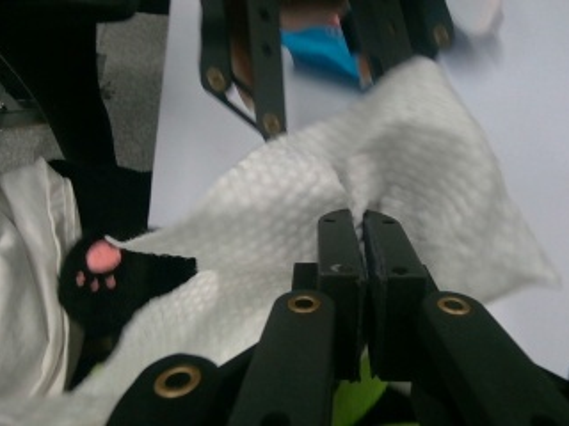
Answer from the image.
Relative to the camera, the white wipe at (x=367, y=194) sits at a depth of eleven centimetres.
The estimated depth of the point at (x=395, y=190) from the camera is eleven centimetres.
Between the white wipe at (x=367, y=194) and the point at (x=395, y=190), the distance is one centimetre.
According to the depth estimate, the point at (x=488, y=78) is thirty-four centimetres from the camera.
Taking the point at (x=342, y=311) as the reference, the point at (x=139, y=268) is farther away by eighteen centimetres.
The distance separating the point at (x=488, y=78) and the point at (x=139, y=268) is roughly thirty-three centimetres.
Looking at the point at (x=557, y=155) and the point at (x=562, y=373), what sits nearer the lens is the point at (x=562, y=373).
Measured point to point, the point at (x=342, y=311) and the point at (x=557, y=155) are thirty-one centimetres apart.
